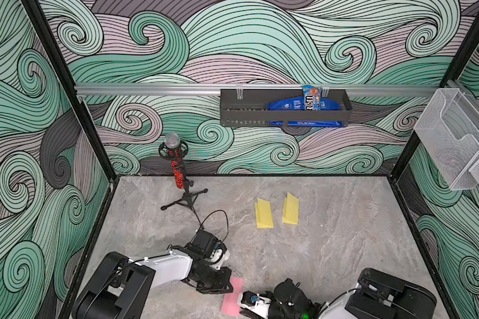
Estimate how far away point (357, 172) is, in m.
1.279
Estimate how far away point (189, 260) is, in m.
0.676
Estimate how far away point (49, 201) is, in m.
0.877
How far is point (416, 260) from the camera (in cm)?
98.8
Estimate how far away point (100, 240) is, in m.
1.039
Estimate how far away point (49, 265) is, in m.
0.877
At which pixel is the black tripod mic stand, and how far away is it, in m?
(177, 149), 0.977 m
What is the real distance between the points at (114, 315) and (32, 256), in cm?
50.1
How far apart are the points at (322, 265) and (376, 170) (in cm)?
53.9
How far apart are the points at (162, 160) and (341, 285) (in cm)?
69.8
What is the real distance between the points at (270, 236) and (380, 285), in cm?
54.2
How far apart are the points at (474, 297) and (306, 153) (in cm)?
71.1
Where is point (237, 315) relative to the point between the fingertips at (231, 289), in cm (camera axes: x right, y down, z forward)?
1.8, 5.9, -5.3
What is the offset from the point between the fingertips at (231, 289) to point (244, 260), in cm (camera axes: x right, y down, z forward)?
4.3, -7.6, 7.3
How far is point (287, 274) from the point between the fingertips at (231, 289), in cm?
18.8
